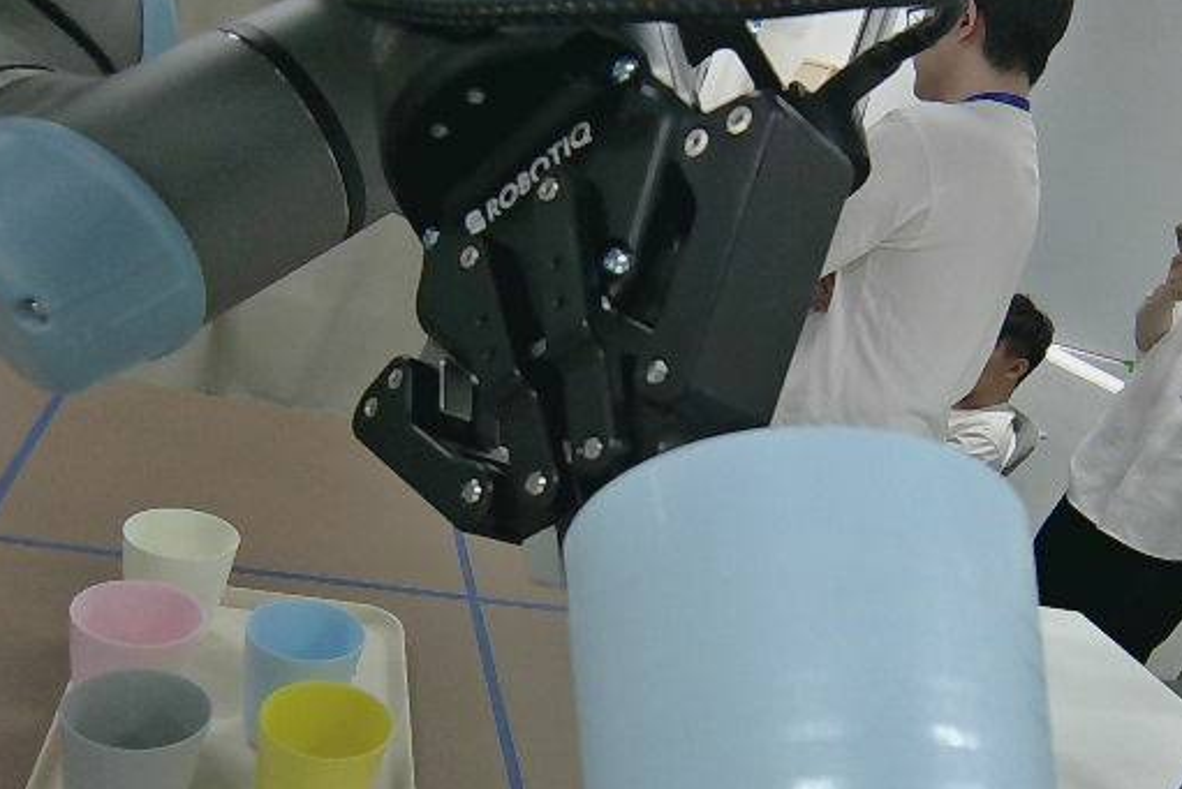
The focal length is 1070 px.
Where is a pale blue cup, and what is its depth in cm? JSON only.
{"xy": [301, 637], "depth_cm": 72.6}
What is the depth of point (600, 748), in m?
0.155
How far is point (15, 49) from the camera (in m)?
0.422
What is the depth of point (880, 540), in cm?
14.7
